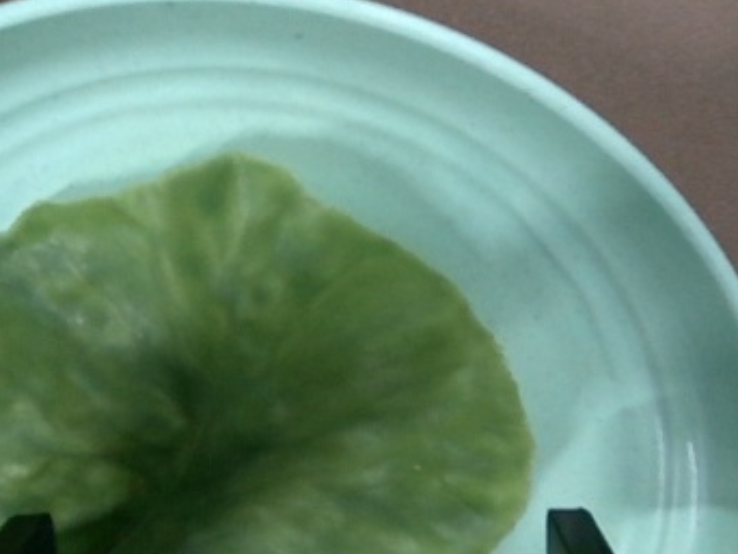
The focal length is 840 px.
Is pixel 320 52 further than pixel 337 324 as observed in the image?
No

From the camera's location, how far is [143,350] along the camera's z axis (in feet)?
0.480

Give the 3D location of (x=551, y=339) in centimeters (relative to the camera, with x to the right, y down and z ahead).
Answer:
(3.4, 1.1, 15.8)

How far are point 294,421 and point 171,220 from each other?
0.139 ft

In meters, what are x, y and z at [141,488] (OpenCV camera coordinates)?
(-0.041, 0.038, 0.152)

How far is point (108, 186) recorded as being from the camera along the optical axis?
14.0 centimetres

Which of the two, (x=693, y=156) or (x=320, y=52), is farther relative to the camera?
(x=693, y=156)

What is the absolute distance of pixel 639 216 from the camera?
141mm

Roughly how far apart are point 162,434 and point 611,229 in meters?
0.087

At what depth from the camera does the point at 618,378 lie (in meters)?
0.159

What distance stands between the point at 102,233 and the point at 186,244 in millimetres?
14

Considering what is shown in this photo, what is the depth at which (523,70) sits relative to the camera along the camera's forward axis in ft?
0.413

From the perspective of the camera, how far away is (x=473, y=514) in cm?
15.9

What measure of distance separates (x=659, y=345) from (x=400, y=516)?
0.186 ft

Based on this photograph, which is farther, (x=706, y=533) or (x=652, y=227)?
(x=706, y=533)

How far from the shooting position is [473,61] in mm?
123

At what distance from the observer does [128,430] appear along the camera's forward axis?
14.9 cm

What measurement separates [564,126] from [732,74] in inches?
1.38

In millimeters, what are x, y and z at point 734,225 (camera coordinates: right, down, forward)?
(66, -10, 151)

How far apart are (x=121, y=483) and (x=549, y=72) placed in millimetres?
105

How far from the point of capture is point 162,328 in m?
0.145
